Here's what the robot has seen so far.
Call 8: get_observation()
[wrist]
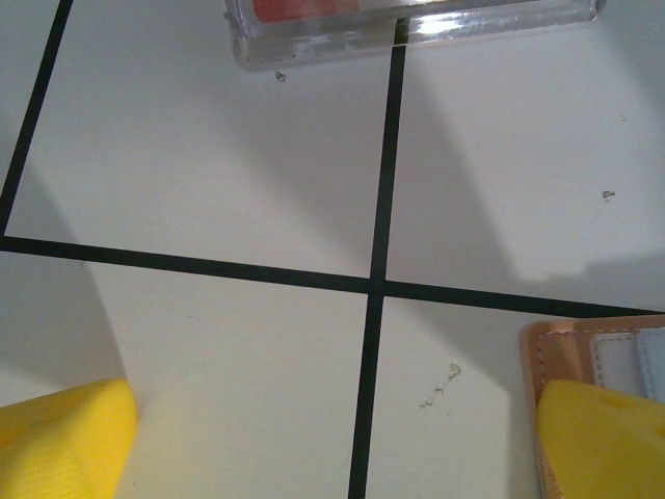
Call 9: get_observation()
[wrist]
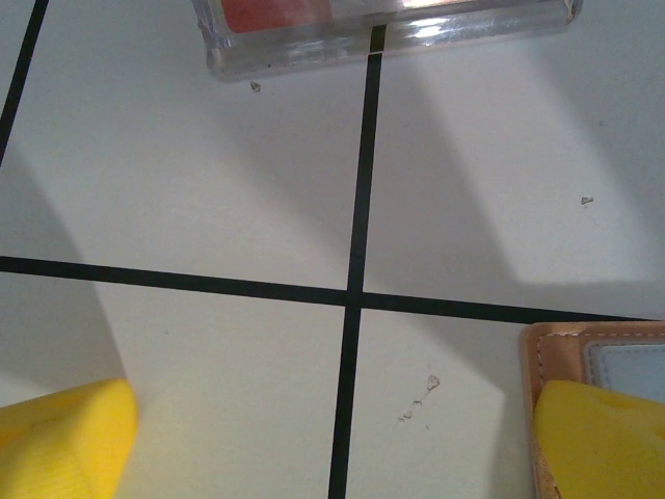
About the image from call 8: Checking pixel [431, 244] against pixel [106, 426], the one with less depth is pixel [106, 426].
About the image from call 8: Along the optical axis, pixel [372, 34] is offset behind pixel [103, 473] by 3.3 cm.
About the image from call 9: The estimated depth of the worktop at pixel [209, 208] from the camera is 10.7 cm.
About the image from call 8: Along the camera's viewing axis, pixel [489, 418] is 9.6 cm out.
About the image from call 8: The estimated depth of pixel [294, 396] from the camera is 9.7 cm.
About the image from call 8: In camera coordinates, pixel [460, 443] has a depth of 9.5 cm.
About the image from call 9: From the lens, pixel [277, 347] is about 9.9 cm away.
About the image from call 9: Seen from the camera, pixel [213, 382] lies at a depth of 9.8 cm.
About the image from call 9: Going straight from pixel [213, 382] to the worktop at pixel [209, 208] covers 4.3 cm.
